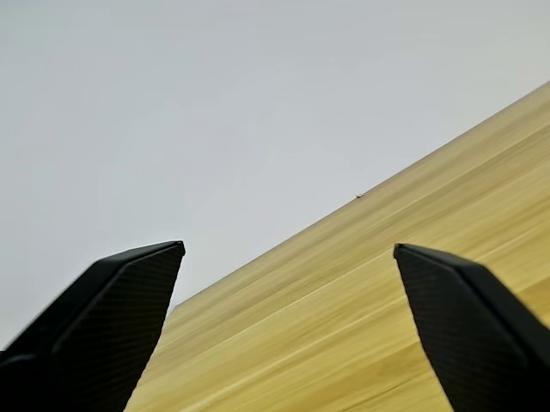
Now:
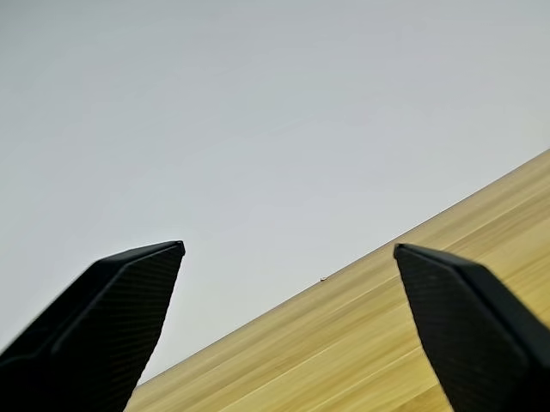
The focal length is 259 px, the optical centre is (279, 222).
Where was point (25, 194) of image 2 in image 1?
[23, 111]
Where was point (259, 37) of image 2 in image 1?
out of view
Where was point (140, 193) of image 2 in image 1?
[147, 102]
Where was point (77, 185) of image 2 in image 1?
[76, 96]
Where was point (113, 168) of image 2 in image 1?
[112, 71]
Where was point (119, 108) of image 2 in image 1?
out of view
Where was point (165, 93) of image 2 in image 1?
out of view
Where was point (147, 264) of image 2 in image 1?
on the gripper
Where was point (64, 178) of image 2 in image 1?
[61, 89]
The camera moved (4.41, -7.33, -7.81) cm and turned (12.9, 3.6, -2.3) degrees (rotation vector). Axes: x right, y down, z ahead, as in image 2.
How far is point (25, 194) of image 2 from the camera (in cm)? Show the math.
In image 1: (23, 111)
Lens distortion: small
Without the rotation = (23, 111) rotated by (-12.9, -3.6, 2.3) degrees = (13, 160)
Disparity in y = 160 - 194 = -34 px
Pixels from centre = 160 - 222 = -62 px
Depth = (focal length * move down - pixels from centre * move ahead) / disparity = (259 * (-7.33) - (-62) * (-7.81)) / (-34) = (-1898.47 - 484.22) / (-34) = -2382.69 / (-34) = 70.1 cm
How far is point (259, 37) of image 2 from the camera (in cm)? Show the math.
In image 1: out of view, so can't triangulate
Estimated depth: about 70.2 cm
